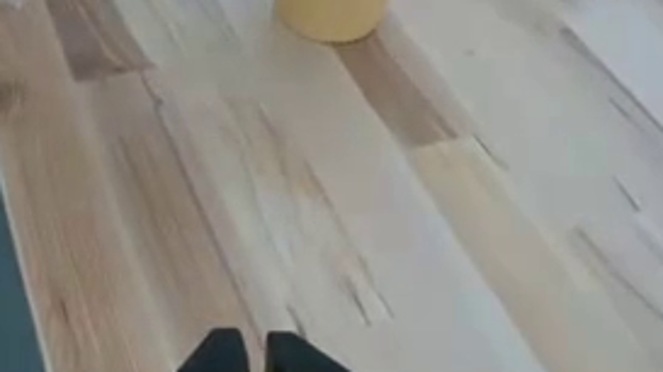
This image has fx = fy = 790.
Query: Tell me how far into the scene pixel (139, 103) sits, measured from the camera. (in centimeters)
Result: 36.6
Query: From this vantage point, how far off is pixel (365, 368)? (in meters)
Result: 0.296
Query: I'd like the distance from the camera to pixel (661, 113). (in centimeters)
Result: 42.5
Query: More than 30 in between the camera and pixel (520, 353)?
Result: Nope.
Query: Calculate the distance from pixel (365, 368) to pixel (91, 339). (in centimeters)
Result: 10.3
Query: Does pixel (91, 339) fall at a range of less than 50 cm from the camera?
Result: Yep.
